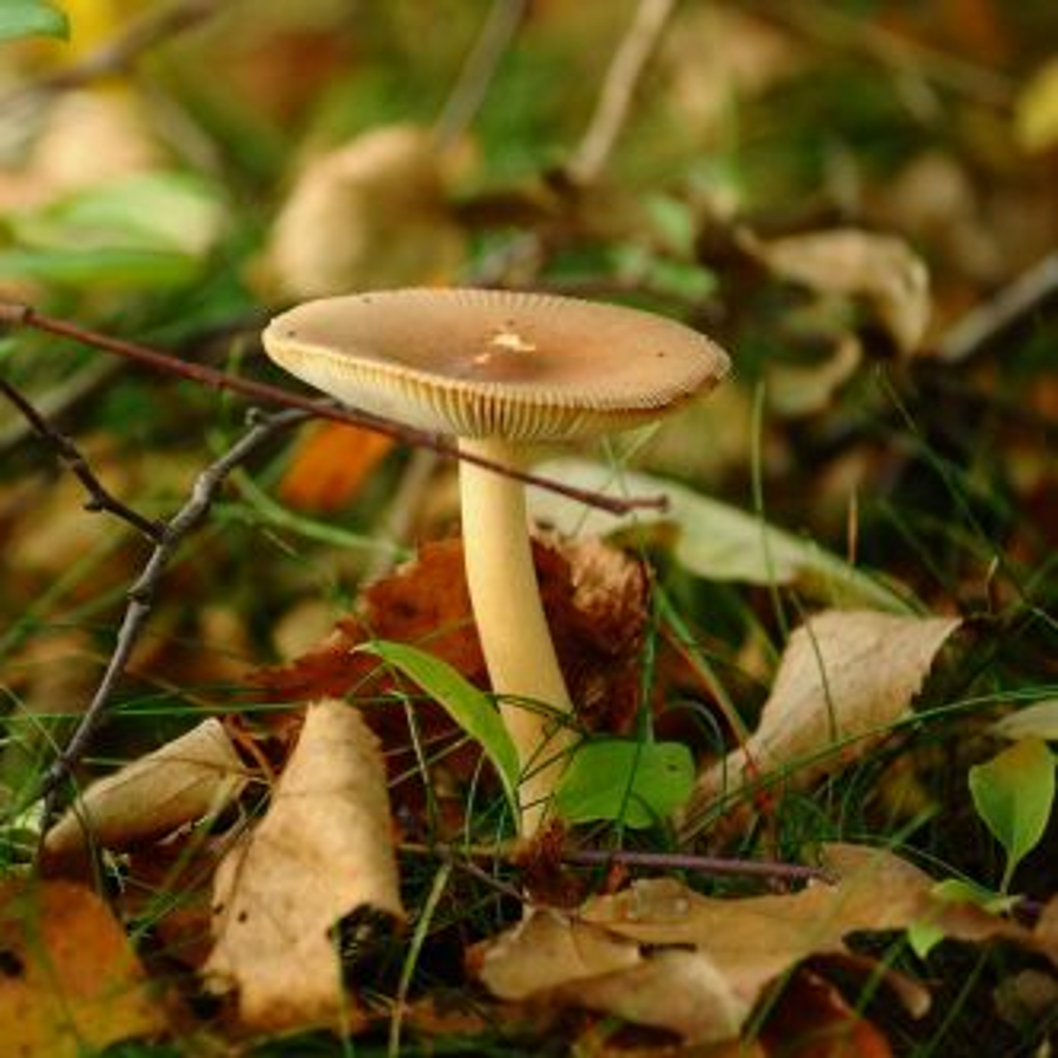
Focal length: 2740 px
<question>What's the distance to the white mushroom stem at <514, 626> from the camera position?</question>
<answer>Maybe 0.458 meters.</answer>
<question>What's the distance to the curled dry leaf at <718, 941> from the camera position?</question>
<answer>Maybe 0.410 meters.</answer>
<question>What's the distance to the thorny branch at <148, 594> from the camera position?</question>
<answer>Maybe 0.434 meters.</answer>
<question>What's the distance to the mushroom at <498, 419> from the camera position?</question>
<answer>Maybe 0.436 meters.</answer>
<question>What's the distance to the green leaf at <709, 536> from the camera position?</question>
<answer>Maybe 0.548 meters.</answer>
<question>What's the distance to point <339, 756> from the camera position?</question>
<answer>Maybe 0.416 meters.</answer>
